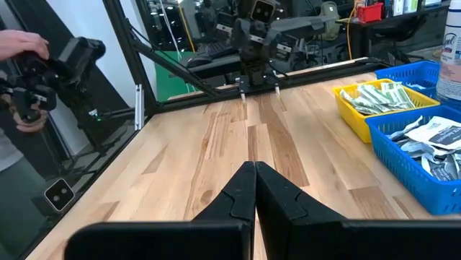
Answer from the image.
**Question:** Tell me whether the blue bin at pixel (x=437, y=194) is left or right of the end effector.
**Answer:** right

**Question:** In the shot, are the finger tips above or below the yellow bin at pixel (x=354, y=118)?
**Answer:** below

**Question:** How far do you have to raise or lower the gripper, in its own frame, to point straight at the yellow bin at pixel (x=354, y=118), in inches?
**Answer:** down by 2.5 inches

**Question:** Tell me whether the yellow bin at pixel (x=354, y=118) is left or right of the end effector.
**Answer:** right

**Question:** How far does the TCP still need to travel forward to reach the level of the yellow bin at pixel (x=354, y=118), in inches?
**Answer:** 10.9 inches

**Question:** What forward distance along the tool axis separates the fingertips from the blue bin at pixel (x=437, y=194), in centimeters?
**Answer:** 9.3 centimeters

